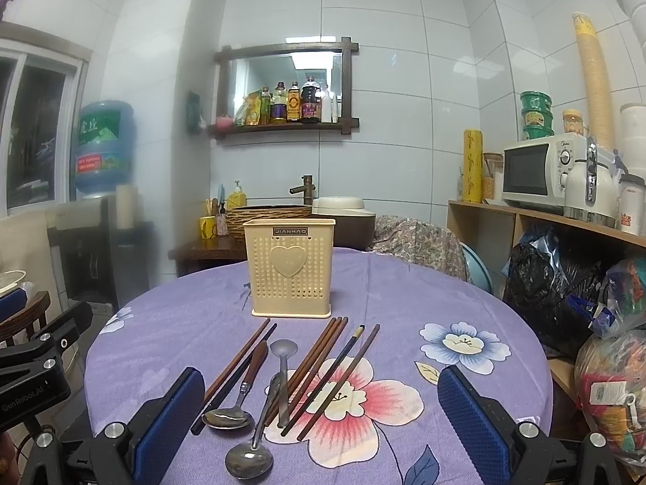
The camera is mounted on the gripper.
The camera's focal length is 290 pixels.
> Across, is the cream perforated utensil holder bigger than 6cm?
yep
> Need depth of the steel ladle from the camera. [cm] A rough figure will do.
It's about 21cm away.
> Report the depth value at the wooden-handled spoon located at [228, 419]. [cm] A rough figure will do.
That's 23cm.
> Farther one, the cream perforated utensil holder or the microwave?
The microwave, it's more distant.
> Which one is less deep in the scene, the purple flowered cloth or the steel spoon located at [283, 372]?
Pretty sure it's the purple flowered cloth.
